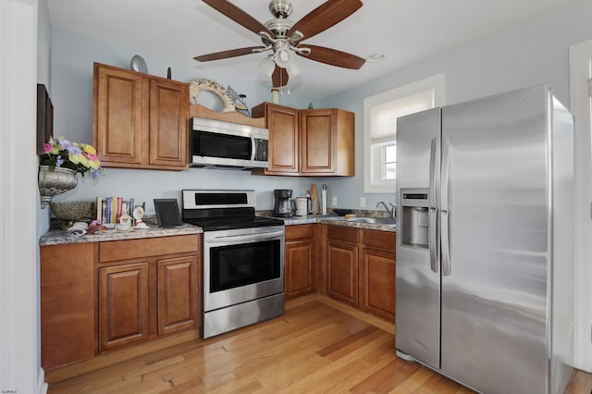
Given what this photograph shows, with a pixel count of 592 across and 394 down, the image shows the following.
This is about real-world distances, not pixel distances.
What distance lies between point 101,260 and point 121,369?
779mm

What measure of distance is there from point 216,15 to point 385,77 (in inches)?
77.2

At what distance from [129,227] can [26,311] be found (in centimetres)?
92

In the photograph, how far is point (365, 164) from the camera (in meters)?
3.54

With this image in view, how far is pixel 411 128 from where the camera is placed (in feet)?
6.77

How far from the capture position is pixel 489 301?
1658mm

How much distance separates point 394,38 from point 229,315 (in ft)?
9.18

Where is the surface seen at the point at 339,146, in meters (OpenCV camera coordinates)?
(0.53, -0.61, 3.53)

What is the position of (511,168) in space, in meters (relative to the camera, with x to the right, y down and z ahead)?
(1.17, -0.15, 1.58)

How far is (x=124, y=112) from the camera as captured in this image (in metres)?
2.39

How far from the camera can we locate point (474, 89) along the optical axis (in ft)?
8.46

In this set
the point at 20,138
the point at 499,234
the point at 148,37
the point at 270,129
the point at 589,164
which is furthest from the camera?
the point at 270,129

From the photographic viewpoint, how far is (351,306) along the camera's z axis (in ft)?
9.46

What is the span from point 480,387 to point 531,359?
14.1 inches

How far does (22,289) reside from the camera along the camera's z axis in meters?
1.38

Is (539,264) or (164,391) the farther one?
(164,391)

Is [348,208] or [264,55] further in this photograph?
[348,208]

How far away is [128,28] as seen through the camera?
239 cm

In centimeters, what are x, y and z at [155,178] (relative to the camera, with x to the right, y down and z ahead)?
(-137, -18, 283)

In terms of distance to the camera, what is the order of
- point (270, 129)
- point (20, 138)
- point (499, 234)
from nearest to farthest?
1. point (20, 138)
2. point (499, 234)
3. point (270, 129)

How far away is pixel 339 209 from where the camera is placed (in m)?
3.81

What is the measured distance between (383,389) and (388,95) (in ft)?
9.18
